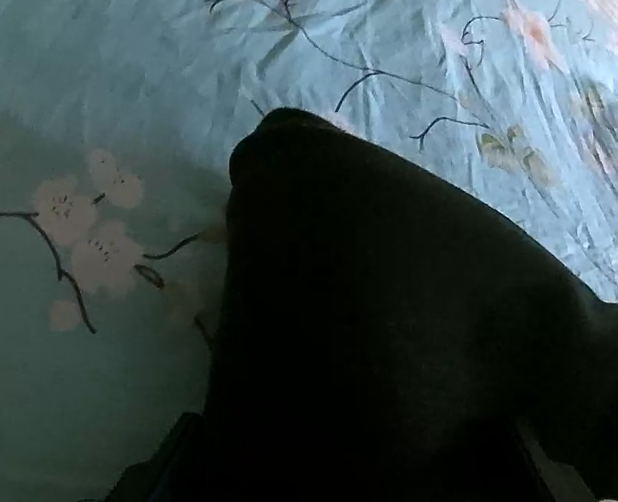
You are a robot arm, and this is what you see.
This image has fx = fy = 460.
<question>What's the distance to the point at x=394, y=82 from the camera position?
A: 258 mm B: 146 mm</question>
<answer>A</answer>
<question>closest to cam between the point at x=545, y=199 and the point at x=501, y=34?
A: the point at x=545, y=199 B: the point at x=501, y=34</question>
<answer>A</answer>
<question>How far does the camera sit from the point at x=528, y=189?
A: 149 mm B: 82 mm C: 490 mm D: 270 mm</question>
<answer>D</answer>
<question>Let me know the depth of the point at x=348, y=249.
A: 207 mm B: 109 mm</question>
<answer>B</answer>
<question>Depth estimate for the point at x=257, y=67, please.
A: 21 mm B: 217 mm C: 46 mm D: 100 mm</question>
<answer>B</answer>
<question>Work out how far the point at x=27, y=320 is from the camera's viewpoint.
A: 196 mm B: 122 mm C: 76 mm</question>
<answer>B</answer>
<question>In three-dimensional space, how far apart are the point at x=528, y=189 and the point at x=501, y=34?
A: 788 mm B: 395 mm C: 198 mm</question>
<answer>C</answer>
